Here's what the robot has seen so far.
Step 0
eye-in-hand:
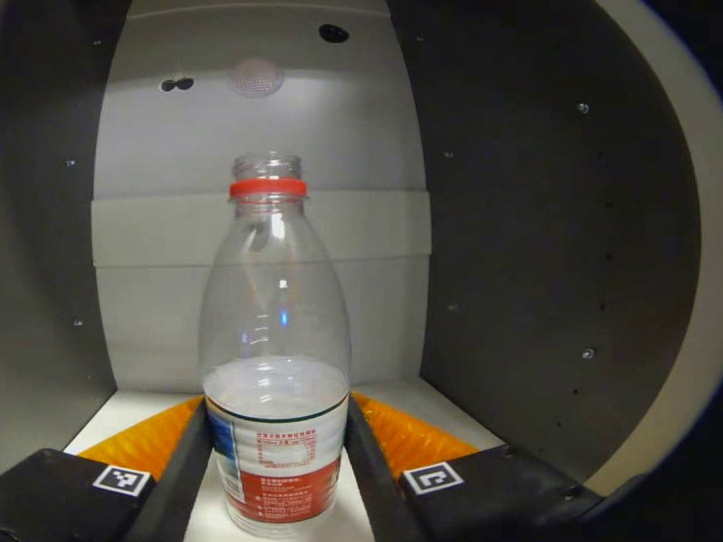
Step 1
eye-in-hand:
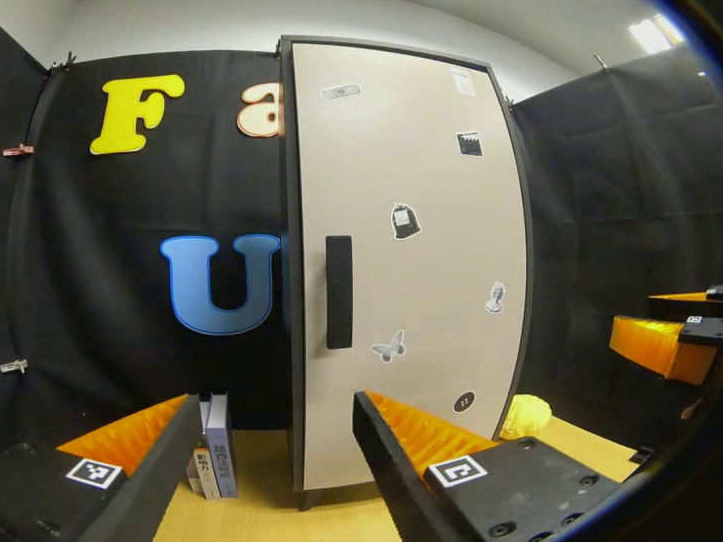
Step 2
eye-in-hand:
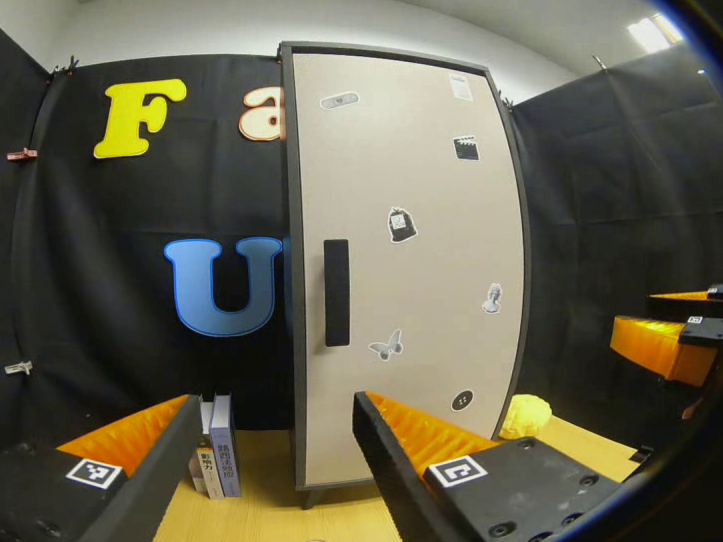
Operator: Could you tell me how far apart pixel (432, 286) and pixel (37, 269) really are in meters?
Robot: 0.986 m
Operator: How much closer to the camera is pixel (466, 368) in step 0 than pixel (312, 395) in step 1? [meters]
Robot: 0.113 m
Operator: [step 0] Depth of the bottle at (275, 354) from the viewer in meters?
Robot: 0.098 m
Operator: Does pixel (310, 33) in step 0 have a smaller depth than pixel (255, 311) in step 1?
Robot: yes
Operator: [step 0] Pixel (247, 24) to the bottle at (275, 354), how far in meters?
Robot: 0.401 m
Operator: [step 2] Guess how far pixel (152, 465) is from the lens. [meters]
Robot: 0.074 m
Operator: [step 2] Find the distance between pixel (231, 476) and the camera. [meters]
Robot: 0.479 m
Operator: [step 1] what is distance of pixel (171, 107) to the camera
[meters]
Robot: 0.715 m
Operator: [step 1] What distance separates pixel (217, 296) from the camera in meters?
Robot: 0.779 m
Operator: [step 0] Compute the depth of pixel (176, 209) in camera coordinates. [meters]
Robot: 0.250 m
